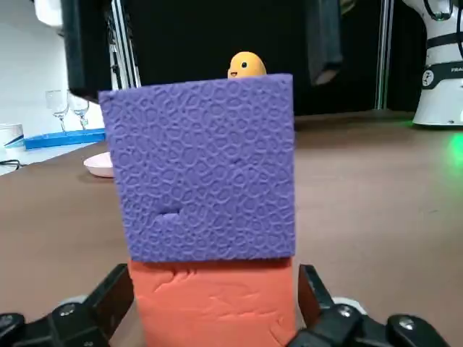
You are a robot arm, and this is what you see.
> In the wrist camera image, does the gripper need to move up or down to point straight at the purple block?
up
